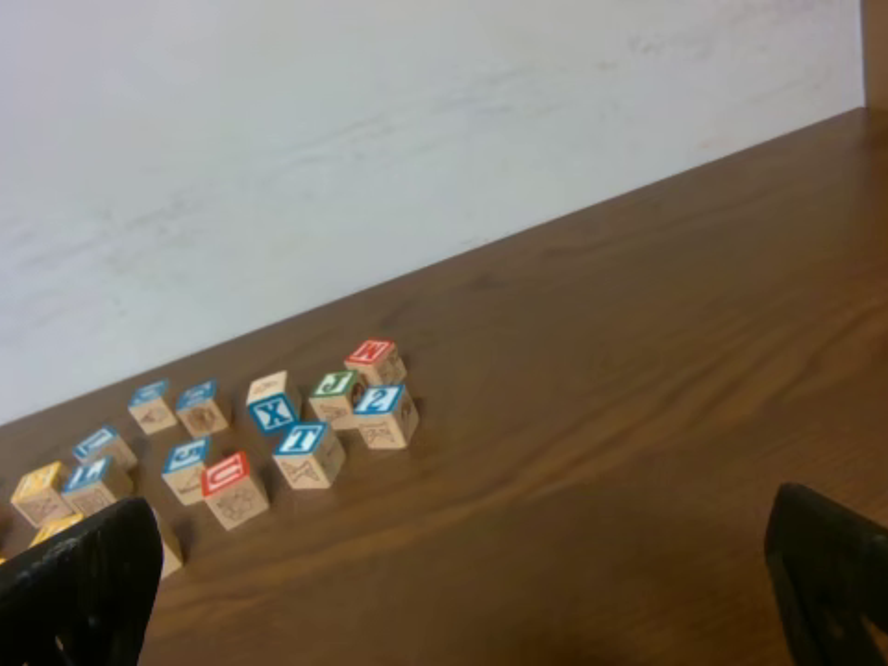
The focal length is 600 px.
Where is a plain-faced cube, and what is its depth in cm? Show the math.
Location: (232, 496)
Edge pixels: (217, 465), (246, 519)
Size in the image = √((246 - 217)² + (519 - 465)²) = 61 px
Actual size ≈ 3.8 cm
Distance = focal length · actual size / size in the image = 600 · 3.8 / 61 = 37.4 cm
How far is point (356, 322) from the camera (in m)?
0.56
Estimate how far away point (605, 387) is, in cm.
37.6
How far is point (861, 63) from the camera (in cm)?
60.9
